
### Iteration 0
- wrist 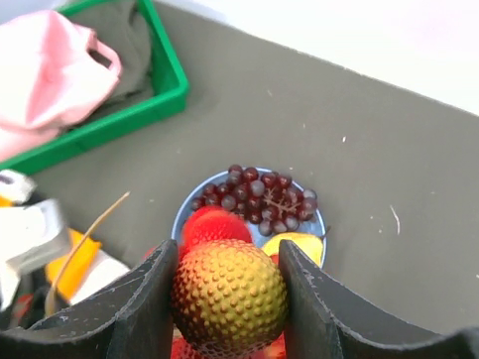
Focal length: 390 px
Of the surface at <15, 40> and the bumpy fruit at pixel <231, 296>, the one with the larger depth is the surface at <15, 40>.

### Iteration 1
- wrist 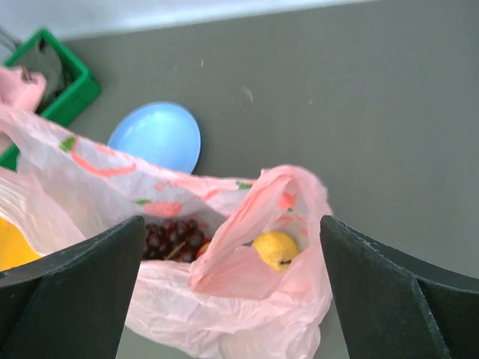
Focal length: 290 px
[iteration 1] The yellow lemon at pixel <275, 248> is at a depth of 0.376 meters.
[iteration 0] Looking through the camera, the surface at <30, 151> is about 0.539 meters away.
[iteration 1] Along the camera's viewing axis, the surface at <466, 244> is 0.395 meters out.
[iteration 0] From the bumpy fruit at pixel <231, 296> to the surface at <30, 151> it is 0.522 meters.
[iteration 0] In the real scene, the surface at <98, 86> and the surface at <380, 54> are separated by 0.422 meters, point to point.
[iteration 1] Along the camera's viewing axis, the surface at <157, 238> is 0.440 meters out.
